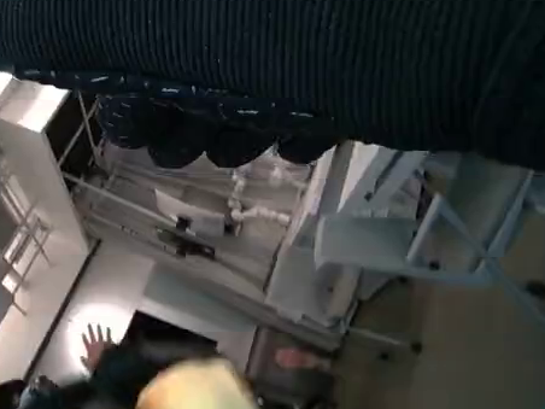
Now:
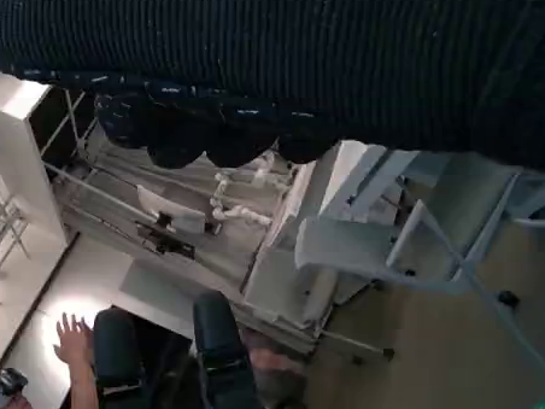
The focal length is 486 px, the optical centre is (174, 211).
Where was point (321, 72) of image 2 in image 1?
on the gripper
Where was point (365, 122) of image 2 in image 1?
on the gripper
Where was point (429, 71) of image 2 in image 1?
on the gripper
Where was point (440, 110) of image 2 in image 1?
on the gripper
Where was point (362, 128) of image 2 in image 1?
on the gripper
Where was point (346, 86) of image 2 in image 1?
on the gripper
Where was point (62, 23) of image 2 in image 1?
on the gripper
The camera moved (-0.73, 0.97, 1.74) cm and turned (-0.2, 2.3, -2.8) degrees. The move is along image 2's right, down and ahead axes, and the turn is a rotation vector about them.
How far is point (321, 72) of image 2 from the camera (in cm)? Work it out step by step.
Same point in image 1: it moves with the camera, so can't triangulate
Depth ≈ 7.4 cm
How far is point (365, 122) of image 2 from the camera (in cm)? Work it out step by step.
Same point in image 1: it moves with the camera, so can't triangulate
Depth ≈ 7.6 cm
